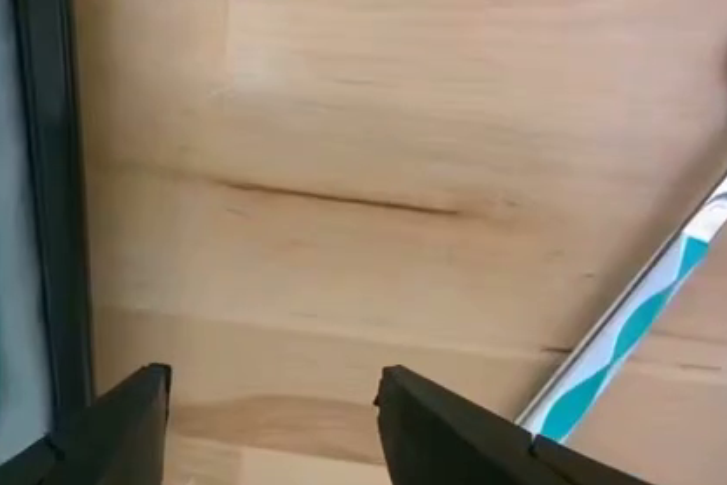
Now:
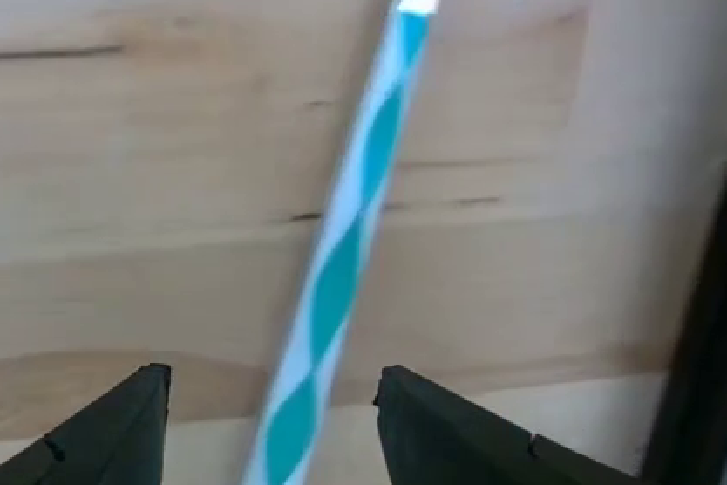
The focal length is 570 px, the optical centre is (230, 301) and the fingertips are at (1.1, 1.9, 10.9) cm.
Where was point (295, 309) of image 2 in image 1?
[528, 411]
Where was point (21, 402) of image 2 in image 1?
[291, 427]
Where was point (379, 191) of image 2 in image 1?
[633, 346]
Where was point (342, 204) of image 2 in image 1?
[598, 349]
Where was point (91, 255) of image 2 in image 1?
[378, 340]
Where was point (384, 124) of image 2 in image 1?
[653, 302]
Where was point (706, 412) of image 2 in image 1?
out of view
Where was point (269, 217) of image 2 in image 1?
[524, 344]
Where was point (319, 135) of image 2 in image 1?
[582, 296]
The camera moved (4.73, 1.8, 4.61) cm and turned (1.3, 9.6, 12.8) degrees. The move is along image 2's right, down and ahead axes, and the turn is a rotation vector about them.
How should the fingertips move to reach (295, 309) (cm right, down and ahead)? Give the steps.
Match in image 1: (528, 411)
Lens distortion: small
Without the rotation = (528, 411) rotated by (-1.3, -9.6, -12.8) degrees = (433, 362)
Shift in x = 433 - 295 = 138 px
Pixels from centre = 433 - 230 = 203 px
Depth = (focal length * move right - pixels from centre * move ahead) / shift = (570 * 4.73 - 203 * 4.61) / 138 = (2696.1 - 935.83) / 138 = 1760.27 / 138 = 12.8 cm
Right of the camera = (x - centre x) * depth / focal length = (295 - 230) * 12.8 / 570 = 1.5 cm
Down from the camera = (y - centre y) * depth / focal length = (309 - 301) * 12.8 / 570 = 0.2 cm
From the fingertips = (right, down, depth) - fingertips = (1.5, 0.2, 12.8) - (1.1, 1.9, 10.9) = (0.4, -1.7, 1.9) cm
Between the fingers? no
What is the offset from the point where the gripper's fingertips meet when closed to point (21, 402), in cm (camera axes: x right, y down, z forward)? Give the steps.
Match in image 1: (291, 427)
Lens distortion: small
Without the rotation = (291, 427) rotated by (-1.3, -9.6, -12.8) degrees = (224, 433)
Shift in x = 224 - 21 = 203 px
Pixels from centre = 224 - 230 = -6 px
Depth = (focal length * move right - pixels from centre * move ahead) / shift = (570 * 4.73 - (-6) * 4.61) / 203 = (2696.1 - (-27.66)) / 203 = 2723.76 / 203 = 13.4 cm
Right of the camera = (x - centre x) * depth / focal length = (21 - 230) * 13.4 / 570 = -4.9 cm
Down from the camera = (y - centre y) * depth / focal length = (402 - 301) * 13.4 / 570 = 2.4 cm
From the fingertips = (right, down, depth) - fingertips = (-4.9, 2.4, 13.4) - (1.1, 1.9, 10.9) = (-6.0, 0.5, 2.5) cm
Between the fingers? no
